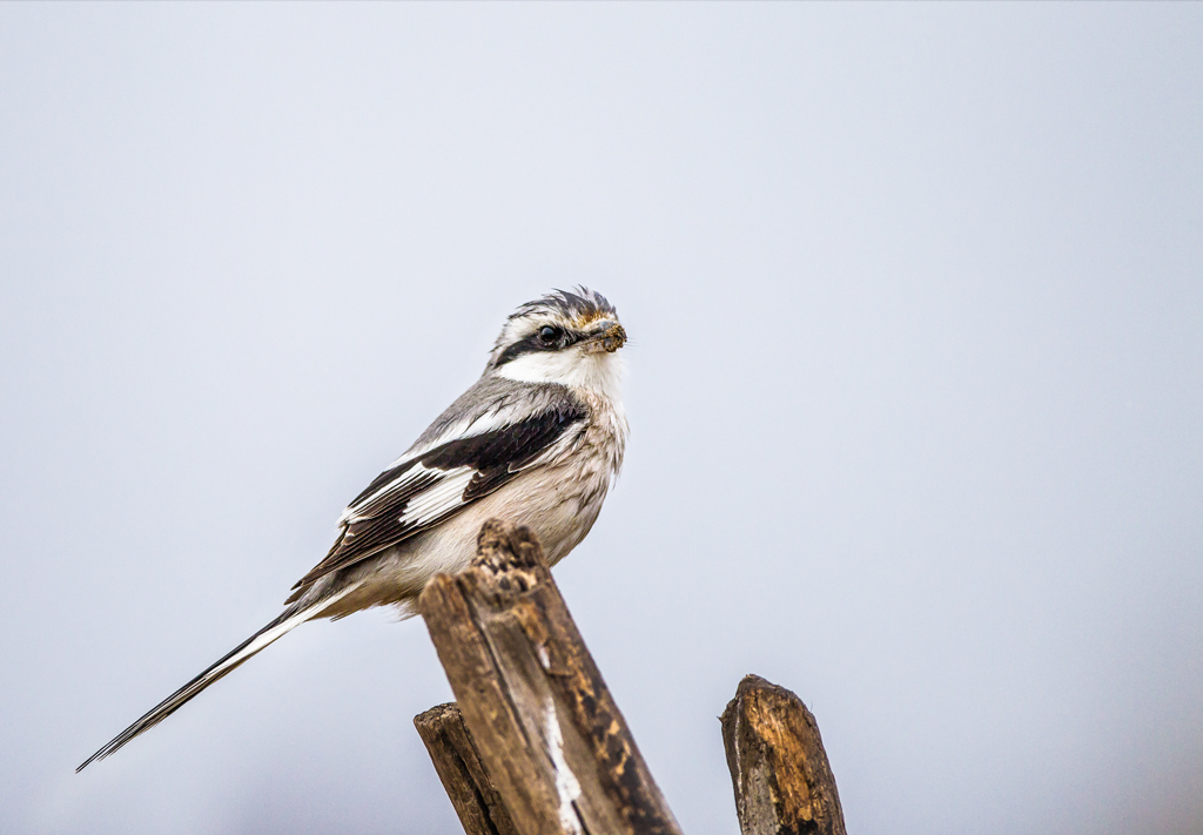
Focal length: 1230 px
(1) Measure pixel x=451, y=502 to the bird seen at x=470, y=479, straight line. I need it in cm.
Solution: 1.0cm
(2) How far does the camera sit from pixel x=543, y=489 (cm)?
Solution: 39.5cm
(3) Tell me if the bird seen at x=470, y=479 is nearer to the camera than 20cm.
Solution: No
